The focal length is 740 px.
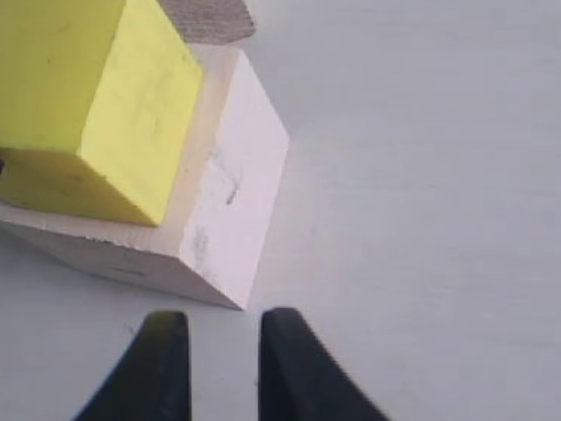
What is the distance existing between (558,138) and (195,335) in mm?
168

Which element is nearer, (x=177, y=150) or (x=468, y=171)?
(x=177, y=150)

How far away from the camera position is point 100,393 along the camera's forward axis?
3.56 inches

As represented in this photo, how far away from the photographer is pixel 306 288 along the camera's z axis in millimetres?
314

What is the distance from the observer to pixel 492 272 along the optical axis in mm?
297

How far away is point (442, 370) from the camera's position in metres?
0.290

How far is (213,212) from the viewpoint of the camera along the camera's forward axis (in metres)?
0.266

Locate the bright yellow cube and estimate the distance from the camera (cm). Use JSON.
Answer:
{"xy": [61, 89], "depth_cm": 20.2}

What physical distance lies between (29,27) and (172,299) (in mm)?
148

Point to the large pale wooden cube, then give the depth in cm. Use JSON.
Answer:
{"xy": [223, 187], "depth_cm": 27.1}

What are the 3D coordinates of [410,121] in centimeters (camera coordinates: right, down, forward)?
(5.6, -3.9, 32.6)

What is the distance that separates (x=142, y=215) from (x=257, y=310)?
93 mm

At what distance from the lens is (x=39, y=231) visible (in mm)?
268

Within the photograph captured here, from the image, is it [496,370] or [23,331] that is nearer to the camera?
[496,370]

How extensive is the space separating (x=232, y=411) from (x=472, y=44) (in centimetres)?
18.6

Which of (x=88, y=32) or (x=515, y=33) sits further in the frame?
(x=515, y=33)

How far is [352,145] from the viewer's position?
0.329 meters

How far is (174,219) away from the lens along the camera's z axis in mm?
249

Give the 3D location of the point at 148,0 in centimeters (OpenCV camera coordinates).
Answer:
(-4.0, -6.3, 21.8)
